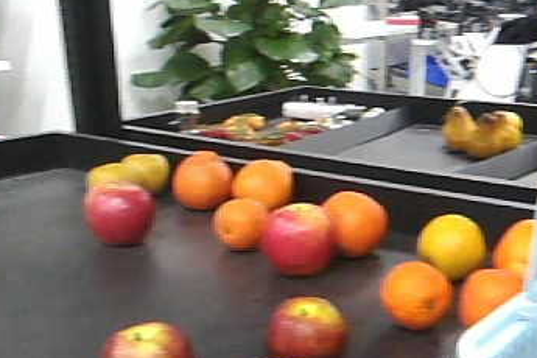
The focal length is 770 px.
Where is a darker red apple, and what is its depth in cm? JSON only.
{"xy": [122, 209], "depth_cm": 107.6}
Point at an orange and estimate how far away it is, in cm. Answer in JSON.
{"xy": [360, 220], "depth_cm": 102.6}
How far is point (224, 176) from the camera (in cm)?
128.0
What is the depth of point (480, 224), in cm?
109.3
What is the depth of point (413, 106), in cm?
200.7
